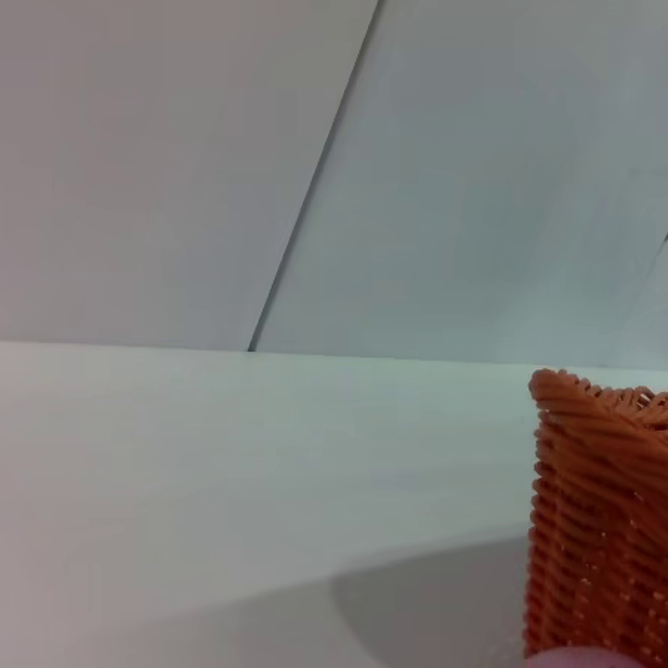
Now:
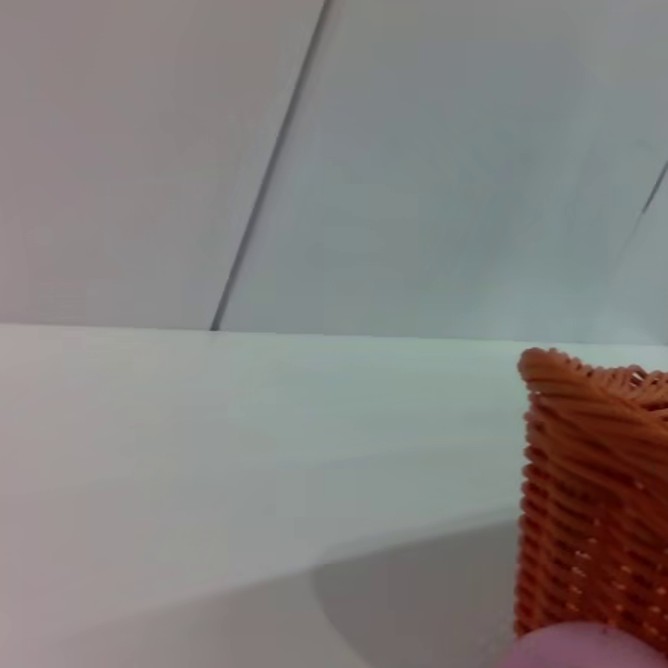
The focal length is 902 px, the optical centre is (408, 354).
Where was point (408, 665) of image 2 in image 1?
out of view
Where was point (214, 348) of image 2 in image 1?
[249, 369]
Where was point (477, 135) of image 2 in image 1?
[497, 166]
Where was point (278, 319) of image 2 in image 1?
[305, 341]
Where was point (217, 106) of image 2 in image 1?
[251, 140]
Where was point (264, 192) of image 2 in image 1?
[294, 220]
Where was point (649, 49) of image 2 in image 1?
[666, 83]
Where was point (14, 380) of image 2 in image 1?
[58, 396]
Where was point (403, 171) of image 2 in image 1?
[426, 200]
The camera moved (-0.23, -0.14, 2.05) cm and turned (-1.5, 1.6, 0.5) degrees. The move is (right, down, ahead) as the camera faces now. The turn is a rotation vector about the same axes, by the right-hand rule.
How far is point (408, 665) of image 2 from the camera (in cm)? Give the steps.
Match in image 1: out of view, so can't triangulate
Estimated depth ≈ 31.0 cm
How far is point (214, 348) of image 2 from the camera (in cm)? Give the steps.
Match in image 1: (249, 369)
Lens distortion: small
Corrected for the turn = (249, 369) rotated by (1.5, -1.6, -0.5) degrees = (223, 347)
Disparity in x = 223 - 214 = 9 px, too small to triangulate
Estimated depth ≈ 48.1 cm
